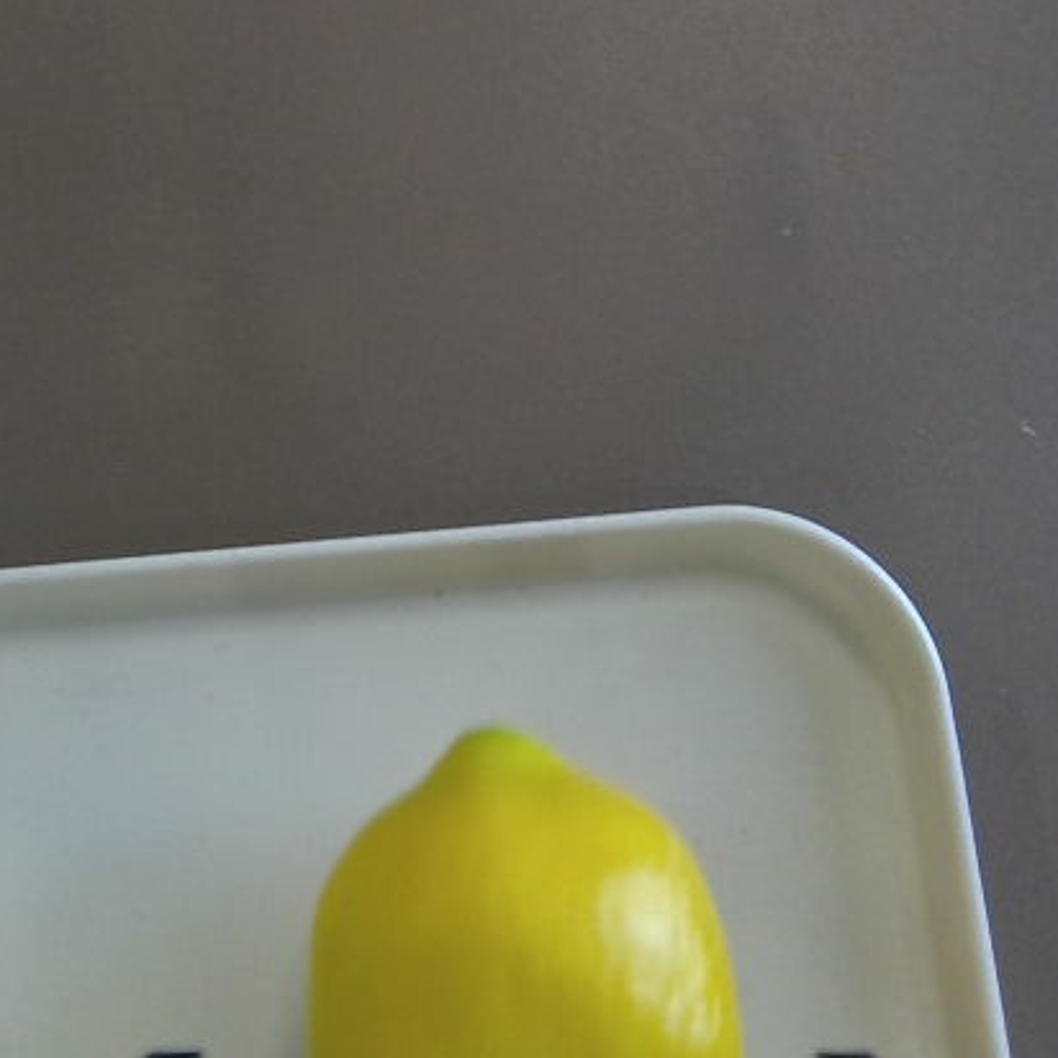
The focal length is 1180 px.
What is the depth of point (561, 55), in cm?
24.0
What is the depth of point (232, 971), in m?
0.20
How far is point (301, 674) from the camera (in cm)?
21.5
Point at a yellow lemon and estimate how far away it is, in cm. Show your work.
Pixel: (514, 915)
Opposite edges: (324, 893), (710, 893)
Span in the image = 710 − 324 = 386 px
Real span ≈ 5.8 cm
Depth = focal length × real span ÷ span in the image = 1180 × 5.8 ÷ 386 = 17.7 cm
